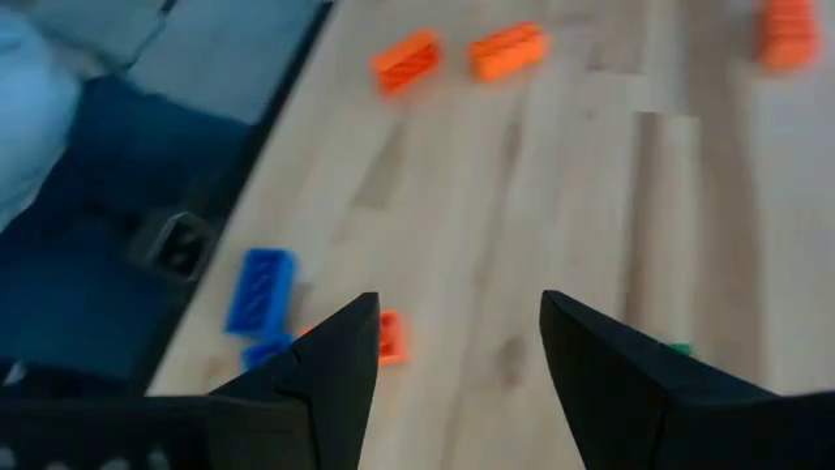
Tell me which of the red-orange block at (410, 59) and the blue block at (265, 282) sits nearer to the lens.
Answer:
the blue block
To pick up the blue block at (265, 282), how wide is it across? Roughly is fine.
Answer:
0.04m
Can u tell how long the blue block at (265, 282) is
Roughly is fine.
Answer:
0.06m
What's the biggest dimension of the red-orange block at (410, 59)? Roughly is fine.
Answer:
0.07m
